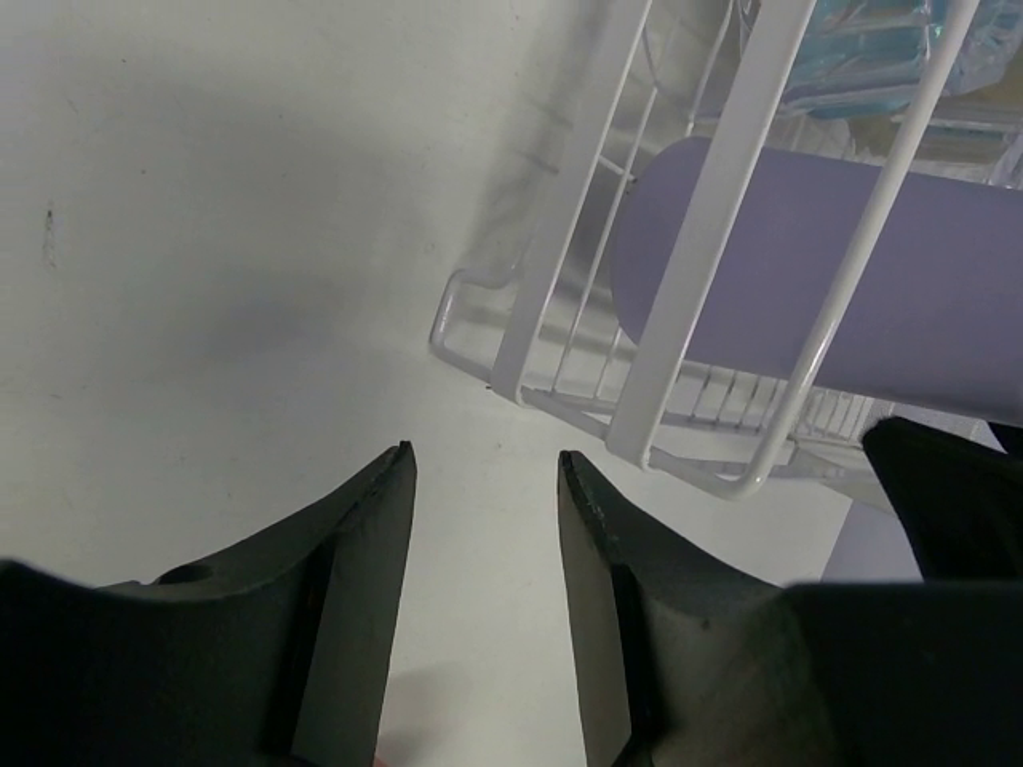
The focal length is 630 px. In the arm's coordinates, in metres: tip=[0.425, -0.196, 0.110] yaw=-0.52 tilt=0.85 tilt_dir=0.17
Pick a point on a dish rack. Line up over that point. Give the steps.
Dish rack: at (528, 323)
Going straight down, the gripper lands at: (310, 359)
Offset right in the picture ≈ 0.054 m
Offset up in the picture ≈ 0.015 m
Picture right, in the arm's axes = (cos(yaw), sin(yaw)) = (cos(-0.52), sin(-0.52)) = (0.868, -0.497)
Picture up, in the arm's axes = (-sin(yaw), cos(yaw)) = (0.497, 0.868)
Move = offset right · picture right + offset up · picture up = 0.054 · (0.868, -0.497) + 0.015 · (0.497, 0.868) = (0.054, -0.014) m
New position = tip + move = (0.425, -0.196) + (0.054, -0.014) = (0.479, -0.210) m
Length of the move = √(0.054² + (-0.014)²) = 0.056 m
Already lined up (within 0.02 m)? 0.056 ≥ 0.02, so no
